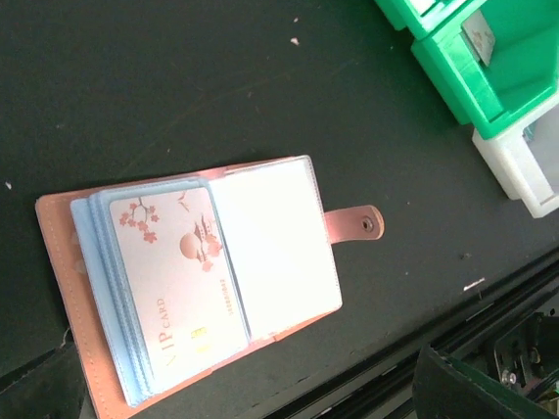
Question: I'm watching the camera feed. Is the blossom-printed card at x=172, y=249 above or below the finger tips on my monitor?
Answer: above

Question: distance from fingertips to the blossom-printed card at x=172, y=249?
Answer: 9.8 centimetres

